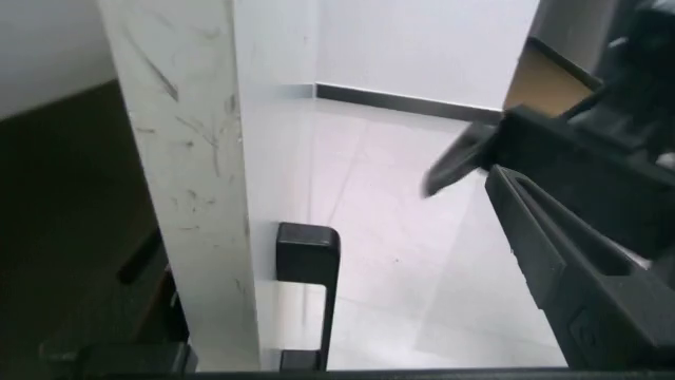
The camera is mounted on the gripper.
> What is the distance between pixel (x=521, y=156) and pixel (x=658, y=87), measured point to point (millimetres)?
Somewhere around 68 mm.
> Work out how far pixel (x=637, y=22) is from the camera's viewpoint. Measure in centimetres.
Estimated at 16 cm.
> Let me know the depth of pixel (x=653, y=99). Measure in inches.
7 in from the camera.
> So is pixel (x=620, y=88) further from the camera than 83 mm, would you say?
Yes
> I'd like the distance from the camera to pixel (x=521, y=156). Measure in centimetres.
That's 20 cm.
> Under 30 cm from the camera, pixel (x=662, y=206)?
Yes
